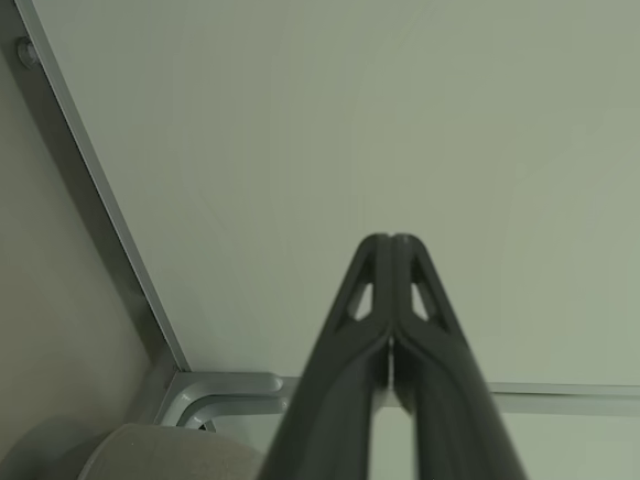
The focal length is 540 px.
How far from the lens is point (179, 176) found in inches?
26.90

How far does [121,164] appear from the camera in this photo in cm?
68.8

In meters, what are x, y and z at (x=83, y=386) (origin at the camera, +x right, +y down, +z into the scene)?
(-0.327, 0.205, 0.787)

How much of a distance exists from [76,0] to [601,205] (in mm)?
611

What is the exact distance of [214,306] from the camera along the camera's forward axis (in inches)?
32.20

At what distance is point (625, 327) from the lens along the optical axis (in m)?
0.688

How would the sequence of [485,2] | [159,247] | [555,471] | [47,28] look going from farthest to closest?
1. [555,471]
2. [159,247]
3. [47,28]
4. [485,2]

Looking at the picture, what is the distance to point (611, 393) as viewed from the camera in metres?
0.765

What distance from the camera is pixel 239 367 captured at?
2.950ft

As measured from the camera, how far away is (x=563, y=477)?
884mm

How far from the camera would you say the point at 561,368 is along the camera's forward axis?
758mm

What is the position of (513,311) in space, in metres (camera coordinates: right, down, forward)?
(0.267, 0.098, 0.721)

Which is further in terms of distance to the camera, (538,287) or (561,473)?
(561,473)

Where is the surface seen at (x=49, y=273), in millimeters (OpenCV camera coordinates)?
(-344, 42, 724)

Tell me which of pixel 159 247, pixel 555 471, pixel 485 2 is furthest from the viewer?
pixel 555 471

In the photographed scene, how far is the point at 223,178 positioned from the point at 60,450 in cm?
42.1

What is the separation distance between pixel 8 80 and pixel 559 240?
68.0cm

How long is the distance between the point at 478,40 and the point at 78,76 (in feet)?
1.444

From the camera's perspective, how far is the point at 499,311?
72.4 cm

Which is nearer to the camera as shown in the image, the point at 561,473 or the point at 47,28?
the point at 47,28

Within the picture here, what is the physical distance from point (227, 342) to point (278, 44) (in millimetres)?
485

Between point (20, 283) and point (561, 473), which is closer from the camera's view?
point (20, 283)

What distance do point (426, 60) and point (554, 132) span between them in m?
0.158
